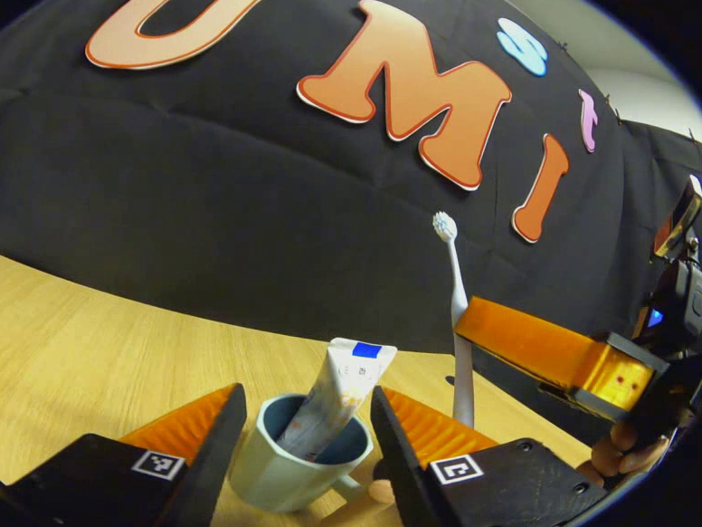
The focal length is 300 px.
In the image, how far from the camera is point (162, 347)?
12.03 inches

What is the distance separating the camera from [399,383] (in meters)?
0.48

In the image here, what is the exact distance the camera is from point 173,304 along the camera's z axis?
0.40 m

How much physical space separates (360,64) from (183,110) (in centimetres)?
28.2

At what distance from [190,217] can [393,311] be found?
1.352ft

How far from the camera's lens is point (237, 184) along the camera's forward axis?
1.206 ft

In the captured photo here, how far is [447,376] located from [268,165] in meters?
0.61

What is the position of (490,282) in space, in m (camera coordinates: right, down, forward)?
(0.335, 0.048, 0.624)

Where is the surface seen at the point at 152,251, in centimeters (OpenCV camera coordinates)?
(-29.2, -2.2, 35.1)

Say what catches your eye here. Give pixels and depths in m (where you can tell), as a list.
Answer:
- glazed cup (289, 472): 0.129 m
- wooden desktop (44, 372)

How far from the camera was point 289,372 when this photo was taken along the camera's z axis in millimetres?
391

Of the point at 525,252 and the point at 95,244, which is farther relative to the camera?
the point at 525,252

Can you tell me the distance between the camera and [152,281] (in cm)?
36.6

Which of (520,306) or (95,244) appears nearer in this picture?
(95,244)

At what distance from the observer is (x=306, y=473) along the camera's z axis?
0.422 ft

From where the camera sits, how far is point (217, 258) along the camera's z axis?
1.297ft

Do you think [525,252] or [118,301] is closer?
[118,301]

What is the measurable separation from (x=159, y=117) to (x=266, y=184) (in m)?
0.20
